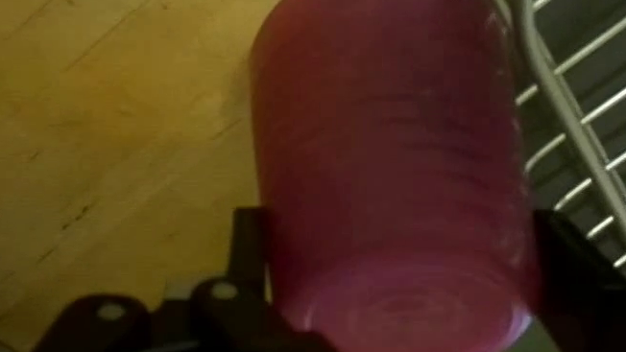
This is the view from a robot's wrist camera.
For the point at (x=27, y=40) and the point at (x=320, y=43), how much farther from the camera is the first?
A: 177 millimeters
B: 101 millimeters
B
What is the depth value of the point at (x=114, y=199)?
A: 308 millimeters
B: 461 millimeters
A
Which is closer to where the photo was taken from, the point at (x=301, y=39) or the point at (x=96, y=137)?
A: the point at (x=96, y=137)
B: the point at (x=301, y=39)
B
I'd like the distance from the camera to the point at (x=46, y=209).
A: 302 millimeters
B: 506 millimeters
A
Is the point at (x=362, y=332) less than 70 millimeters away from where the picture was taken?
A: Yes
B: No
B
What is the direct line distance between the point at (x=301, y=39) and the point at (x=362, y=332)?
A: 123 millimeters
B: 35 millimeters
C: 65 millimeters
D: 232 millimeters
C
